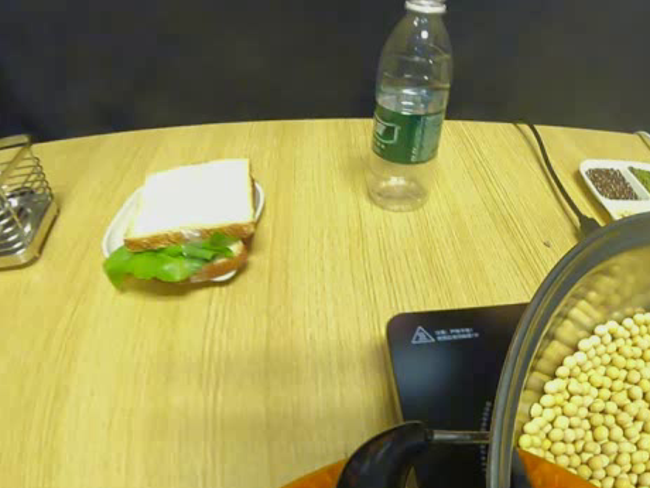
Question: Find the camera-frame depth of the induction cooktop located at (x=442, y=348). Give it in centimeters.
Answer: 23.9 centimetres

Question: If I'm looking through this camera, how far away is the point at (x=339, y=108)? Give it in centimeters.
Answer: 56.0 centimetres

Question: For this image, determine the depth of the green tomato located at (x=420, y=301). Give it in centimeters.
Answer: I don't see the green tomato anywhere in the frame.

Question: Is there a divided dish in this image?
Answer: yep

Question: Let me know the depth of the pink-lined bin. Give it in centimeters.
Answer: I can't see the pink-lined bin here.

